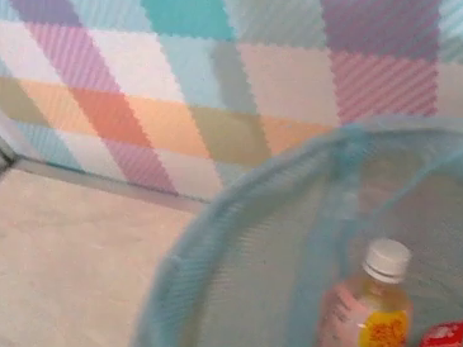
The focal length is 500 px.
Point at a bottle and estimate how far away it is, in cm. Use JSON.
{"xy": [364, 322], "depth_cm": 34.6}
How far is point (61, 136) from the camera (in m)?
0.701
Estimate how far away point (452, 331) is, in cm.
34.4
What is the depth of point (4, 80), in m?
0.642
